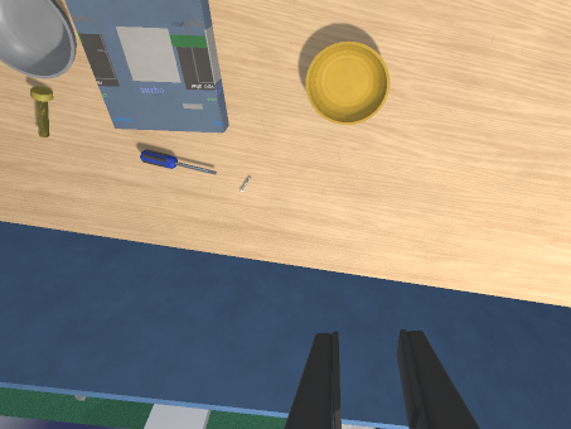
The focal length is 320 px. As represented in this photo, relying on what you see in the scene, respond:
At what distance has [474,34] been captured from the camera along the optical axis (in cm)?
27.9

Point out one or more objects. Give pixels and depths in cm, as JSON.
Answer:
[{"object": "bolt", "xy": [42, 107], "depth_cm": 39.8}, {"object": "bowl", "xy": [347, 82], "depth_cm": 32.8}, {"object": "book", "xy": [143, 24], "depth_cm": 31.0}, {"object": "screwdriver", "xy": [167, 160], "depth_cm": 41.9}]

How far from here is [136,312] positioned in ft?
2.249

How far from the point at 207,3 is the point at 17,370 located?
62.9 cm

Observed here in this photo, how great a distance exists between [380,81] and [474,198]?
0.707ft

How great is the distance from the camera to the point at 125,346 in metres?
0.638

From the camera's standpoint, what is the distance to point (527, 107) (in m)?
0.315

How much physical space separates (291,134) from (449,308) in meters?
0.610

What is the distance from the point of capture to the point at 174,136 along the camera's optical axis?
41.2cm

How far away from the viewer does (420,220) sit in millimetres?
442

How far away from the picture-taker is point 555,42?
0.269 metres

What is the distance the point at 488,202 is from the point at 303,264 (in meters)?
0.293

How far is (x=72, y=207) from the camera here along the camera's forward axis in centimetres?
51.8

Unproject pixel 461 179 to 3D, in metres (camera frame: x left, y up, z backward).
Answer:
(-0.230, 0.045, -0.388)

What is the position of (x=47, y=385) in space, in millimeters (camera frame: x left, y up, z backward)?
(357, -256, -589)
